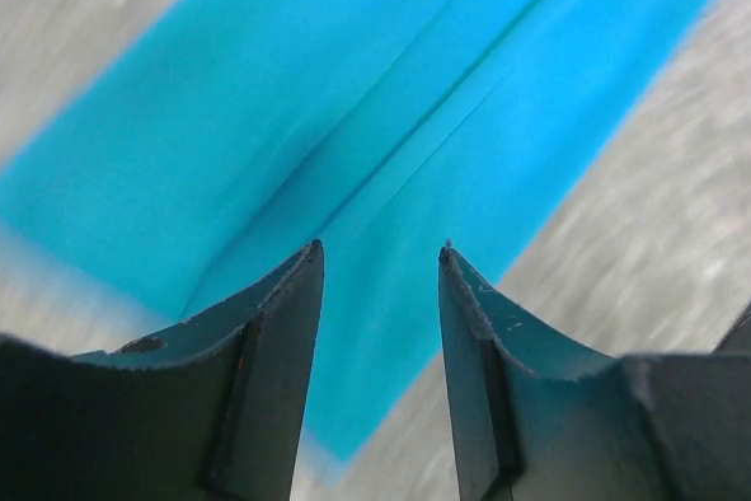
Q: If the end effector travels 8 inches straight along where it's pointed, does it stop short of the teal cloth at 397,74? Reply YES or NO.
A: NO
